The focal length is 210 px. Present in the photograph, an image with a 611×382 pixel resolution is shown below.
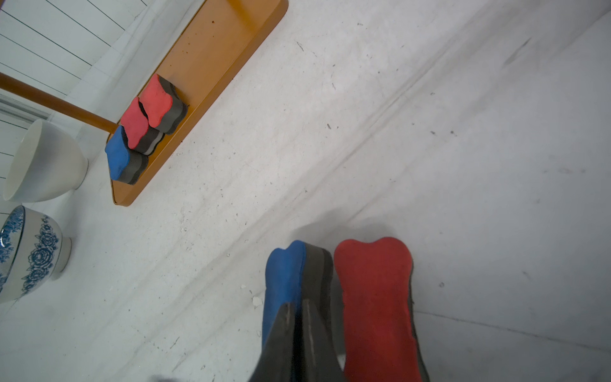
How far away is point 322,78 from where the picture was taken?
0.170 metres

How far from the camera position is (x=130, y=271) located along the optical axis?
229 mm

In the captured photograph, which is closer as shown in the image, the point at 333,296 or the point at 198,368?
the point at 333,296

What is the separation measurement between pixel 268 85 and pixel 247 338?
0.192 m

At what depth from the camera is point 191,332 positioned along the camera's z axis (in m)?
0.171

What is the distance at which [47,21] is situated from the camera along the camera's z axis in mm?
430

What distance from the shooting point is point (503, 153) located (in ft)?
0.350

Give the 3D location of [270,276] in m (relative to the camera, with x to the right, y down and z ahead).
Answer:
(-0.013, 0.040, 0.107)

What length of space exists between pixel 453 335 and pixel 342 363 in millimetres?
56

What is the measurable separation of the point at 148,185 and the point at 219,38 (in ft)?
0.586

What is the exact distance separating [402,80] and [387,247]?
0.338ft

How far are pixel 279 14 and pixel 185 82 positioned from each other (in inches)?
5.14

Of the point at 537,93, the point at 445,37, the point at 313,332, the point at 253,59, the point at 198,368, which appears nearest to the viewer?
the point at 313,332

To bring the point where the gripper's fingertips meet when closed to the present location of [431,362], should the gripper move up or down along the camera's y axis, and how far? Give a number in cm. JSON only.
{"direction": "down", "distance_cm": 2.5}

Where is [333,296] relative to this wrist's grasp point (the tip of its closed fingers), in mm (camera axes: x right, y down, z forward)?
(21, 8, 32)

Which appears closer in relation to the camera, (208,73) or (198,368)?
(198,368)

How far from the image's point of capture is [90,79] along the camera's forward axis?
0.480m

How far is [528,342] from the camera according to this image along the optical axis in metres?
0.088

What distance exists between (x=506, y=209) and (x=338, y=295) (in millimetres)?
94

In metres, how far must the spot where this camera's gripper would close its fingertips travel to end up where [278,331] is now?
0.023

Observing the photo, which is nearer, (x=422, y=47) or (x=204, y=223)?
(x=422, y=47)

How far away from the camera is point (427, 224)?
4.51 inches

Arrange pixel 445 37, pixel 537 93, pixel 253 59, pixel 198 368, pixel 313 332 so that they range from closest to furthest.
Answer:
pixel 313 332, pixel 537 93, pixel 445 37, pixel 198 368, pixel 253 59

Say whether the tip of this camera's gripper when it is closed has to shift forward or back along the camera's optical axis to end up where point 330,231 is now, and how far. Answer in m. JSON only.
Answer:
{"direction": "forward", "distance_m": 0.043}

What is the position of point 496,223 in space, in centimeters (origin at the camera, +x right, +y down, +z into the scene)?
(9.5, 1.4, 10.2)

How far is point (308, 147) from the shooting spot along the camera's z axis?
0.161 m

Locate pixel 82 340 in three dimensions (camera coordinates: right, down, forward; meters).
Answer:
(-0.243, 0.157, 0.241)
